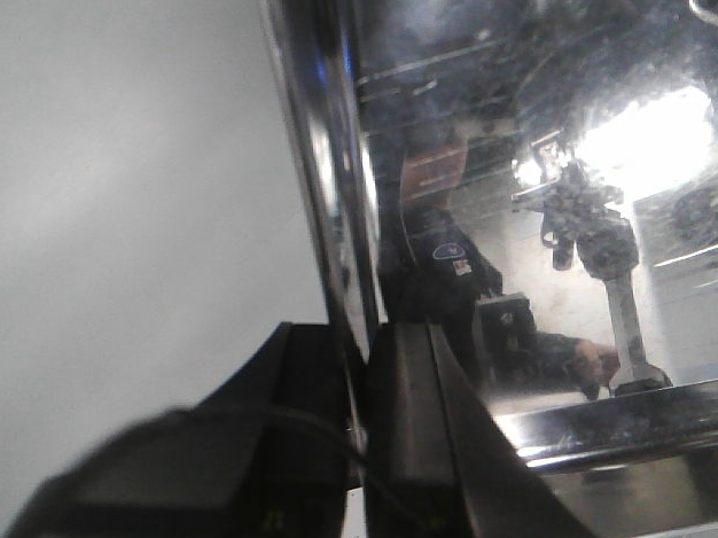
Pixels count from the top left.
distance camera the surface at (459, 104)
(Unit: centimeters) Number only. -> 14.2
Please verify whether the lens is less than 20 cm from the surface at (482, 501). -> yes
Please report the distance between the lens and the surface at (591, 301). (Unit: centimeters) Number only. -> 16.7
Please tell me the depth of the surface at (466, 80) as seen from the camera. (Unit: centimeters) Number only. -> 13.9
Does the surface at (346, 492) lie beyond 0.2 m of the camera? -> no
